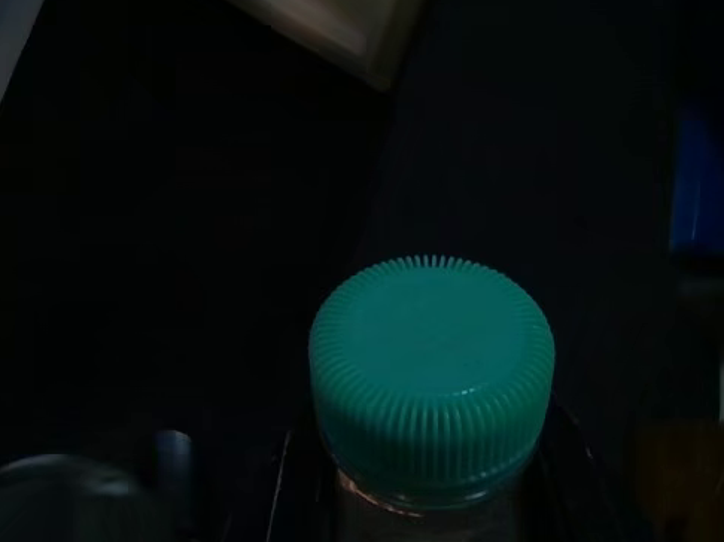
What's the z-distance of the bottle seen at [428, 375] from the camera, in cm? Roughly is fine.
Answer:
7
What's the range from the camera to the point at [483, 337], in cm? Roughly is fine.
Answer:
7
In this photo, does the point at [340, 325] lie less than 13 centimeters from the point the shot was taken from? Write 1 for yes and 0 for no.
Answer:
1
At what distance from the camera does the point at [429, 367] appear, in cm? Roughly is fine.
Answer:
7
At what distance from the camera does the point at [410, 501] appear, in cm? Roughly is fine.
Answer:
7
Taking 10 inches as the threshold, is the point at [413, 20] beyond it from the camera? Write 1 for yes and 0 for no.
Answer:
1
